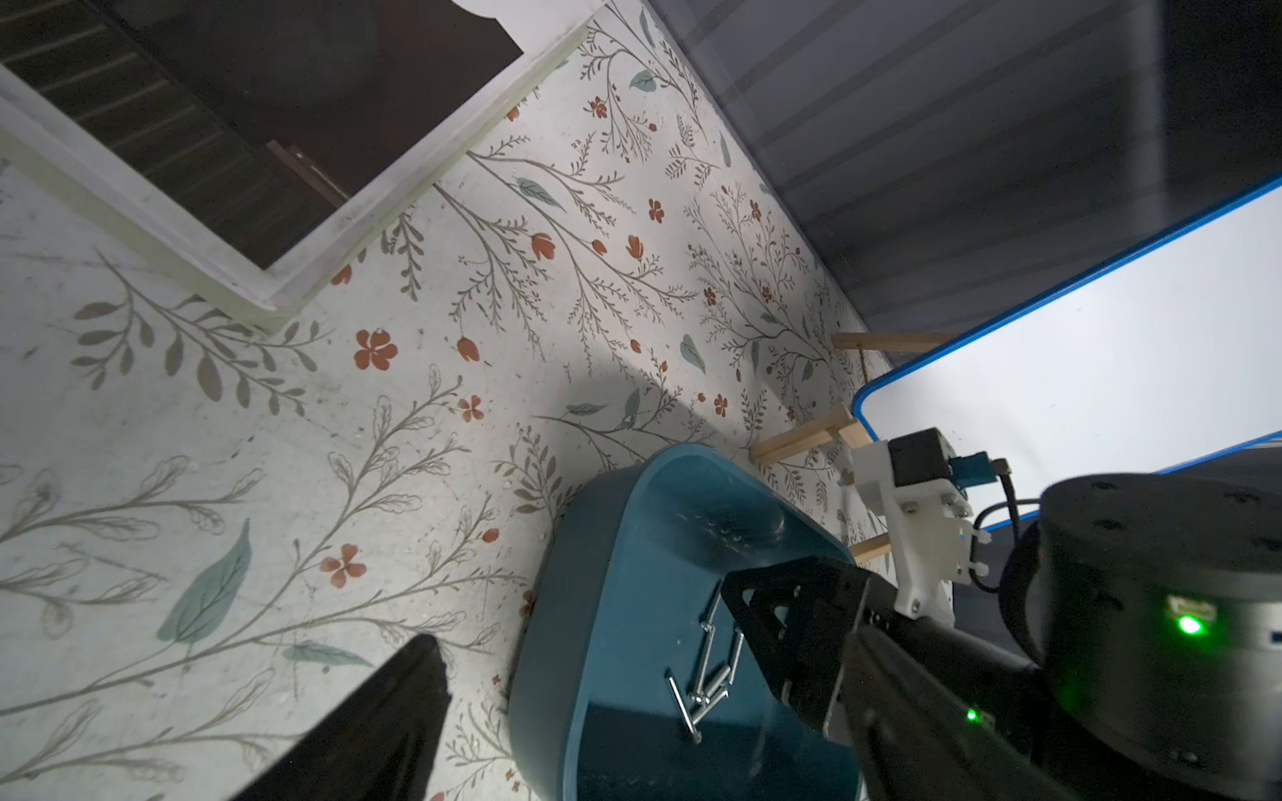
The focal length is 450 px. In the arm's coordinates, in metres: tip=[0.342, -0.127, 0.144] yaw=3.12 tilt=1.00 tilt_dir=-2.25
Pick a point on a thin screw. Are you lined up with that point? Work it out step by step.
Thin screw: pixel (688, 721)
Where the gripper would land if it went straight down: (427, 594)
Error right in the image ≈ 0.152 m
Error up in the image ≈ -0.077 m
Image right, in the arm's axes = (cos(yaw), sin(yaw)) = (cos(3.12), sin(3.12)) = (-1.000, 0.022)
Image up, in the arm's axes = (-sin(yaw), cos(yaw)) = (-0.022, -1.000)
Move = error right * image right + error up * image up = 0.152 * (-1.000, 0.022) + (-0.077) * (-0.022, -1.000) = (-0.150, 0.080) m
New position = tip + move = (0.342, -0.127) + (-0.150, 0.080) = (0.192, -0.047) m
Distance to move = sqrt((-0.150)^2 + 0.080^2) = 0.170 m
Lined up (within 0.02 m)? 0.170 >= 0.02, so no
